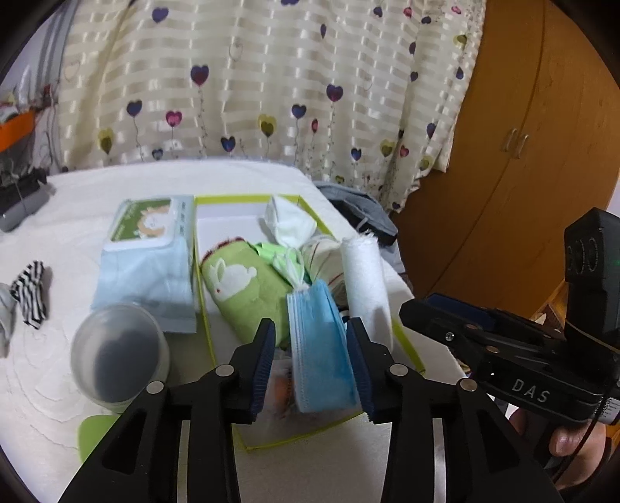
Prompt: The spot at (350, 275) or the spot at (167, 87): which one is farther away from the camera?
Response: the spot at (167, 87)

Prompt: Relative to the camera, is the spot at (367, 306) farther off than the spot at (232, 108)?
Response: no

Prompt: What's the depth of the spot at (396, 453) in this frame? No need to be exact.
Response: about 42 mm

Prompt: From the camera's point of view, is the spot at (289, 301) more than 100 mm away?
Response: yes

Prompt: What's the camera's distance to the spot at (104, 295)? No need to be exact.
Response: about 122 mm

